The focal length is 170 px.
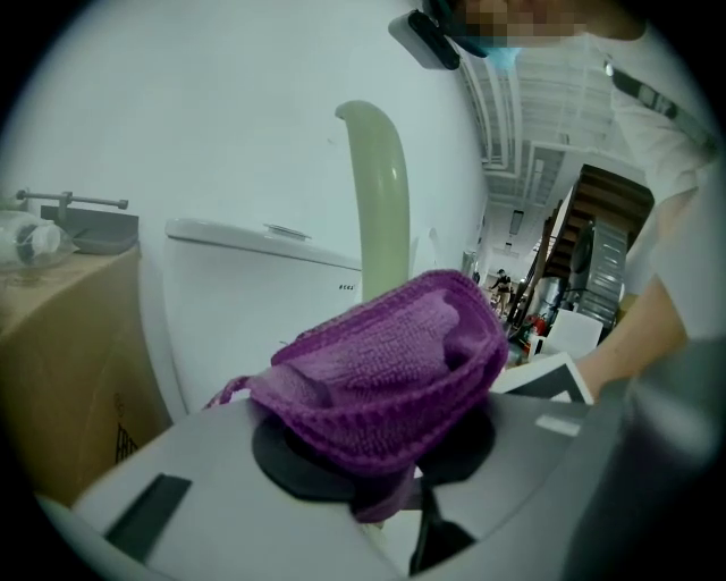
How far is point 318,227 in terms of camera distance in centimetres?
51.1

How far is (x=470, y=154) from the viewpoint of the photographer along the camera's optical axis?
1391mm

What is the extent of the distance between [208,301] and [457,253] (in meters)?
2.147

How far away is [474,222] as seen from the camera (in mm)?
2203

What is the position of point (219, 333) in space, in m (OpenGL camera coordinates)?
(-0.221, -0.067, -0.209)

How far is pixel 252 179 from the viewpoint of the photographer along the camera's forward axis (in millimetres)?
331

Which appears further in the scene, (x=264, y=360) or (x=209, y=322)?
(x=264, y=360)

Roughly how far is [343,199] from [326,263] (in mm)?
347

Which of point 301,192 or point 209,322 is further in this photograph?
point 301,192

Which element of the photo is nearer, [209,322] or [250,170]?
[209,322]

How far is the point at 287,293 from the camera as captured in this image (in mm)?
275

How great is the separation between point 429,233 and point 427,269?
22.6 cm

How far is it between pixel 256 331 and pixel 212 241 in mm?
158

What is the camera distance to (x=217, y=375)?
8.62 inches

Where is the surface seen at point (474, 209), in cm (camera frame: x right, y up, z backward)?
(151.6, 110.7, -200.6)

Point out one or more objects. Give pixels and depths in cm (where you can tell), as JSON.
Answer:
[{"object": "white tank", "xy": [260, 305], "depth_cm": 24.7}, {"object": "purple cloth", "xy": [391, 363]}, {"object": "handle", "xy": [380, 193]}]

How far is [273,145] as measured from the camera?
0.331 meters

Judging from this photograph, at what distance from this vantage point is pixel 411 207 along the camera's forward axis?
33.56 inches
